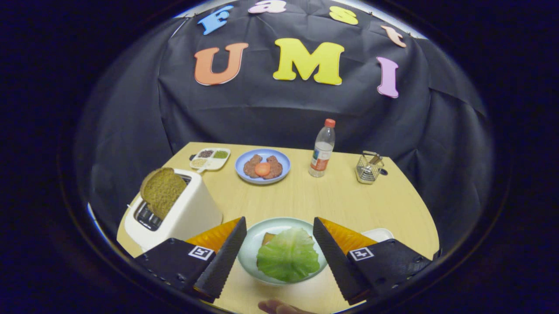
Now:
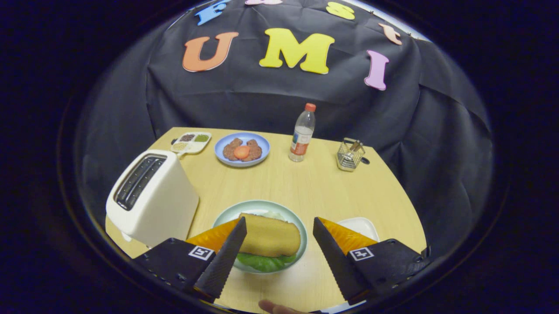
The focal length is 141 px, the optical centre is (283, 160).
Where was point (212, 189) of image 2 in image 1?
[235, 206]
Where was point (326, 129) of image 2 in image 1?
[343, 141]
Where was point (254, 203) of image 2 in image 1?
[278, 221]
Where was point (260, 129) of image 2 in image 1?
[279, 144]
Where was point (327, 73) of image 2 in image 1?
[341, 84]
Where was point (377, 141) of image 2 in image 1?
[393, 150]
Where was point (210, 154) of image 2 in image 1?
[231, 171]
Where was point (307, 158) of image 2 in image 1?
[327, 173]
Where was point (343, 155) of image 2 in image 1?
[363, 169]
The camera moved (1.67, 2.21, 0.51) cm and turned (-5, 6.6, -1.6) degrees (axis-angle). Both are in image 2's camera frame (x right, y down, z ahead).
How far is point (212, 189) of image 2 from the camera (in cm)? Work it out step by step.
Same point in image 1: (235, 206)
Lens distortion: too large to triangulate
Estimated depth ≈ 35.2 cm
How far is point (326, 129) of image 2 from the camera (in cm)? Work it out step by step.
Same point in image 1: (343, 141)
Lens distortion: too large to triangulate
Estimated depth ≈ 78.6 cm
